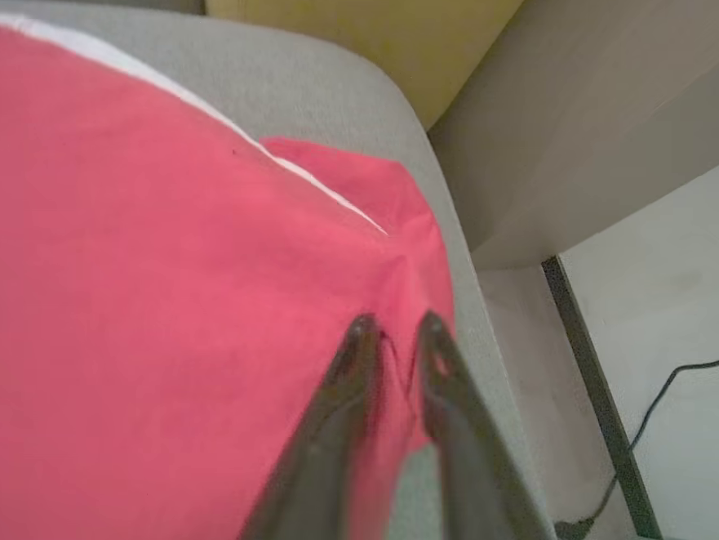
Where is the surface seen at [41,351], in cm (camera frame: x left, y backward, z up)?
(12.9, -16.8, -3.3)

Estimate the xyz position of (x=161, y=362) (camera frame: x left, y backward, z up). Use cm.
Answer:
(8.3, -17.2, -3.9)

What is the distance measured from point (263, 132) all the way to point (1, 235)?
0.497ft

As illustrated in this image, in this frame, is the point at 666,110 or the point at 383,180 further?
the point at 666,110

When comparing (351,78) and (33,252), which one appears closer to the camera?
(33,252)

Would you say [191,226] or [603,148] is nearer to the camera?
[191,226]

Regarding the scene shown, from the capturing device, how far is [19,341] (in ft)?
0.55

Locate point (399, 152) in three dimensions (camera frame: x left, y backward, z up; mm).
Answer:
(-31, -313, 90)

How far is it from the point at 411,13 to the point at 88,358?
387mm

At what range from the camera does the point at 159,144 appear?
217 millimetres

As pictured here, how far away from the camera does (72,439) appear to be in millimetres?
155

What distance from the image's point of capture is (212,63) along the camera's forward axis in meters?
0.29

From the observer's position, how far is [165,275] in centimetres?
18.8

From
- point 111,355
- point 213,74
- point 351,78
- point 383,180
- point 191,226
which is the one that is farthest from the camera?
point 351,78

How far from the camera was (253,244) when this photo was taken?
0.643 ft

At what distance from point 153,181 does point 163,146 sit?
2.2 centimetres

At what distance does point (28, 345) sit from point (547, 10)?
0.53 m

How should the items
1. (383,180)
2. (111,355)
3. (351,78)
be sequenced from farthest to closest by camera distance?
(351,78), (383,180), (111,355)

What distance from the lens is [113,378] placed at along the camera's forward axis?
6.60 inches

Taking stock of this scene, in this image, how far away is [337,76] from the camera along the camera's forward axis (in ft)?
1.10

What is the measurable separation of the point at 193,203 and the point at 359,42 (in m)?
0.29

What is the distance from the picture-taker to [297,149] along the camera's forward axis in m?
0.26

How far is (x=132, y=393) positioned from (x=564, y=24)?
0.50m
